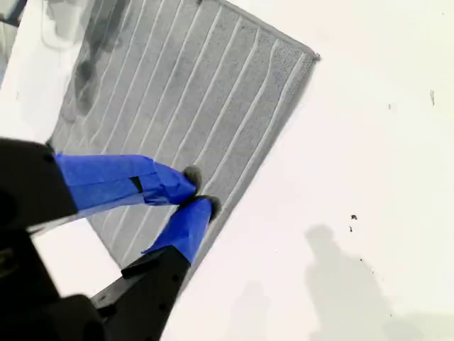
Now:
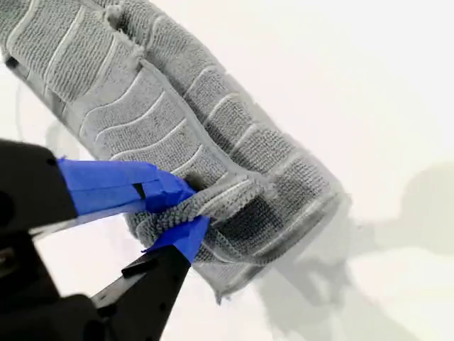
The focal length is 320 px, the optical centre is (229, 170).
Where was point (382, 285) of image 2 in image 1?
[304, 323]
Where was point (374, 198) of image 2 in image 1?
[298, 249]
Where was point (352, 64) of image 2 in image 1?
[284, 152]
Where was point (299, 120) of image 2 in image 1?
[252, 187]
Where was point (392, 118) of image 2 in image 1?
[308, 190]
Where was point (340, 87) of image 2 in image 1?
[277, 166]
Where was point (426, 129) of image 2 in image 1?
[328, 199]
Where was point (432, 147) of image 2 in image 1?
[332, 212]
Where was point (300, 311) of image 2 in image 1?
out of view
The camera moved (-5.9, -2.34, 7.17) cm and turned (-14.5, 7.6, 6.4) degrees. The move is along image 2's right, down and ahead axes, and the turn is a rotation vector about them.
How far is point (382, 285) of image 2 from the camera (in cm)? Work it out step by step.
Same point in image 1: (304, 323)
Lens distortion: small
With the camera's turn undone = (304, 323) rotated by (14.5, -7.6, -6.4) degrees = (267, 224)
Shift in x = 267 - 382 = -115 px
Pixels from centre = 267 - 229 = 38 px
Depth = (focal length × move right - pixels from centre × move ahead) / shift = (320 × (-5.9) - 38 × 7.17) / (-115) = (-1888 - 272.46) / (-115) = -2160.46 / (-115) = 18.8 cm
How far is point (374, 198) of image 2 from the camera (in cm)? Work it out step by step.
Same point in image 1: (298, 249)
Lens distortion: small
With the camera's turn undone = (298, 249) rotated by (14.5, -7.6, -6.4) degrees = (257, 160)
Shift in x = 257 - 374 = -117 px
Pixels from centre = 257 - 229 = 28 px
Depth = (focal length × move right - pixels from centre × move ahead) / shift = (320 × (-5.9) - 28 × 7.17) / (-117) = (-1888 - 200.76) / (-117) = -2088.76 / (-117) = 17.9 cm
